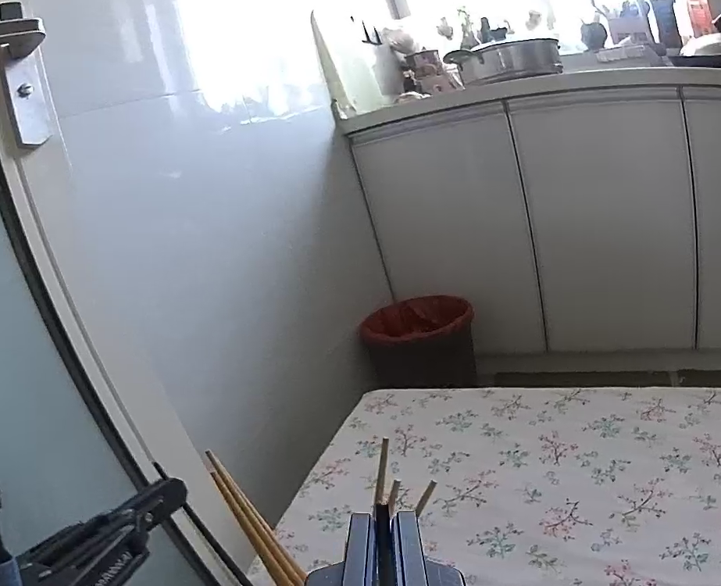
Question: Figure out whether the point at (64, 206) or the point at (352, 205) is nearer the camera. Answer in a sentence.
Answer: The point at (64, 206) is in front.

Question: Find the depth of the point at (200, 119). Tell me briefly.
Answer: Roughly 29.8 inches.

Question: Would you say the point at (48, 584) is behind the point at (137, 519), depth-wise, from the camera's view?
Answer: nope

Question: Identify whichever of the point at (41, 281) and the point at (334, 525) lies farther from the camera. Answer in a sentence.
Answer: My answer is the point at (334, 525).

